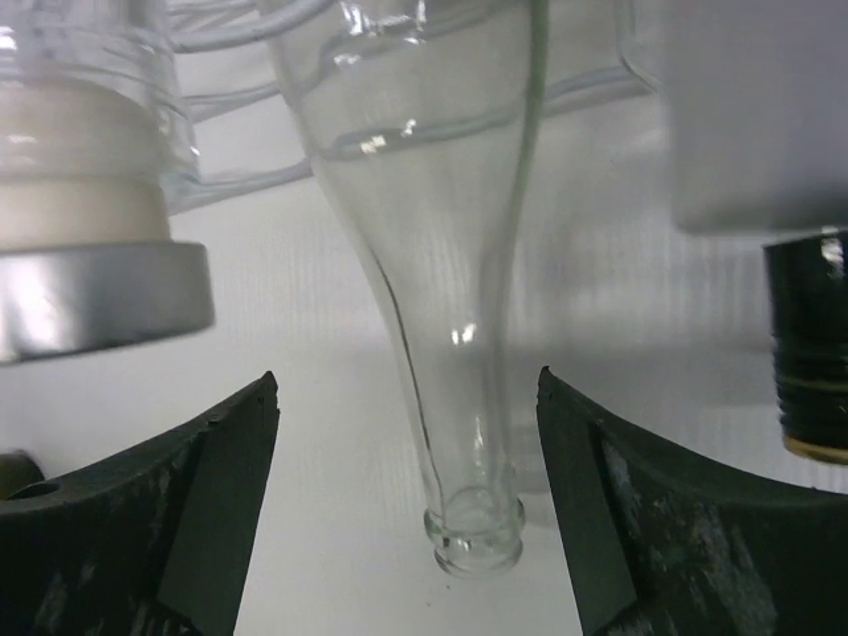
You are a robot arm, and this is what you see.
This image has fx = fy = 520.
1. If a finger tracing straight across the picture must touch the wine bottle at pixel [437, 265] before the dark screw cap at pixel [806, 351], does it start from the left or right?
Left
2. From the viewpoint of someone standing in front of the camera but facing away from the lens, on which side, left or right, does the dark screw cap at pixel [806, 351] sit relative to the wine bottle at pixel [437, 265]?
Right
